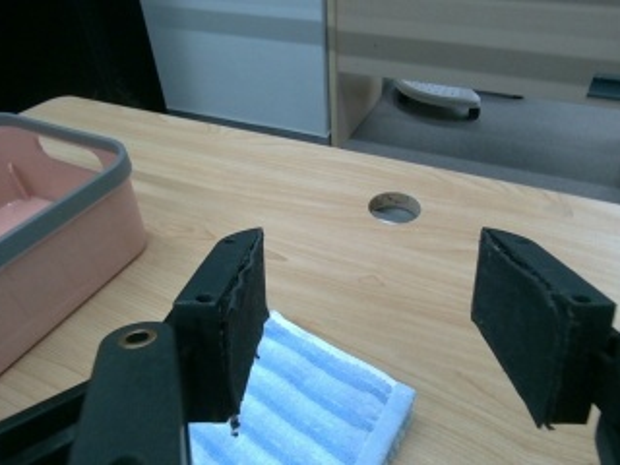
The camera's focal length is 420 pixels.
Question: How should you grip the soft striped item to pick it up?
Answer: Pinch its folded edge and lift.

Question: Checking: how far is point (495, 84) from my camera right now? No need to be exact.
Answer: approximately 123 cm

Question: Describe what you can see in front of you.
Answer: A light wood-grain desk stretches across the view, with a pink, grey-rimmed container on the left and a folded blue striped cloth near the bottom. Your two dark gripper fingers are in the foreground, and there is a round hole in the desktop. Beyond the desk are pale panels and a grey floor.

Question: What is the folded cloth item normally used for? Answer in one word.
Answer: Wiping

Question: How distant is the bin at (20, 241) from point (340, 417)? No need to be exact.
Answer: approximately 22 cm

